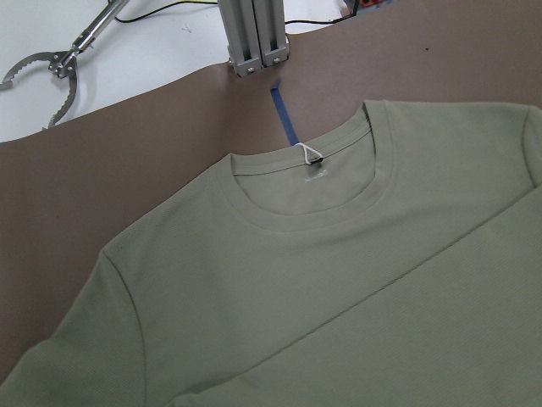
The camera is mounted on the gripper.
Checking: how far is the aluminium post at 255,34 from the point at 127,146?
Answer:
around 19.2 cm
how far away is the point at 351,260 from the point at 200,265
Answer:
around 15.5 cm
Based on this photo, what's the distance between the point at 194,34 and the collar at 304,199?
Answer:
around 37.5 cm
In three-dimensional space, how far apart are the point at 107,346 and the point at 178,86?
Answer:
around 29.9 cm
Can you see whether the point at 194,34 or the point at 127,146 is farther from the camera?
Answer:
the point at 194,34
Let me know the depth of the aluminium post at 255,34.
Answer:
around 41.3 cm
